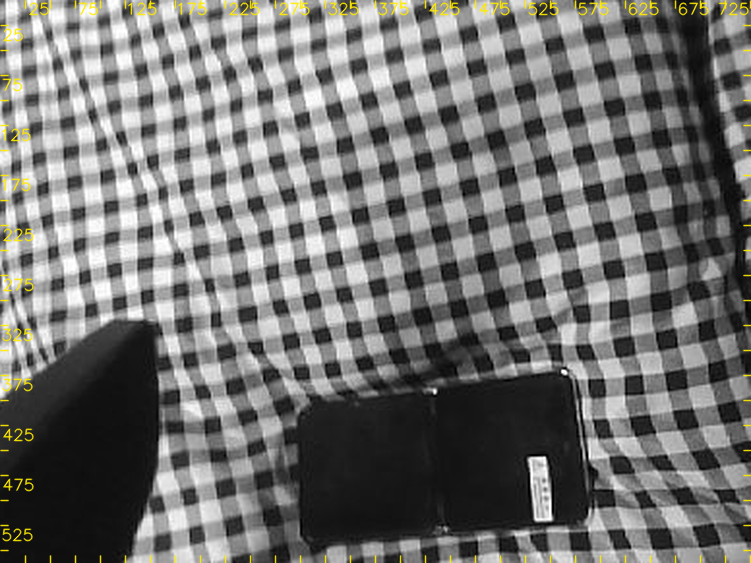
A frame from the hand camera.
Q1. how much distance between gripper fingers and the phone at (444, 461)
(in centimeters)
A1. 43.0

